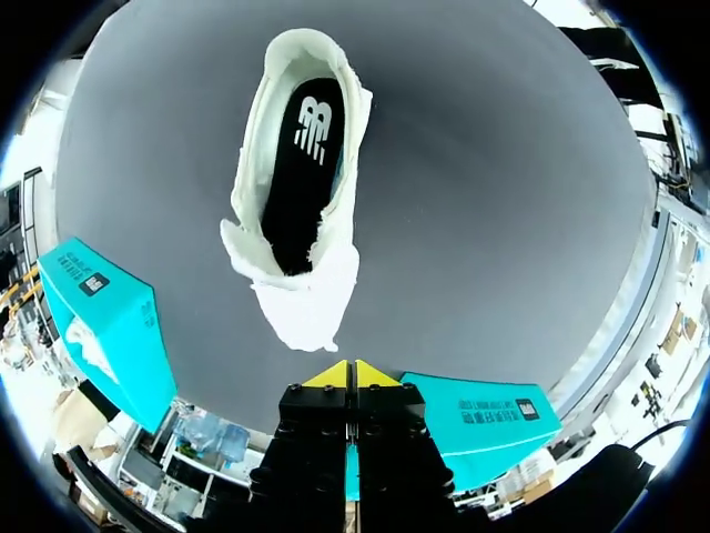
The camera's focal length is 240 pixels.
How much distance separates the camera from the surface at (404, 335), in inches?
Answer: 11.7 in
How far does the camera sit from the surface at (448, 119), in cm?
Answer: 19.2 cm
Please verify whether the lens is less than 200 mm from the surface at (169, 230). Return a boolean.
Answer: False
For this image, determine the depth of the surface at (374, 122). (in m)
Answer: 0.198 m
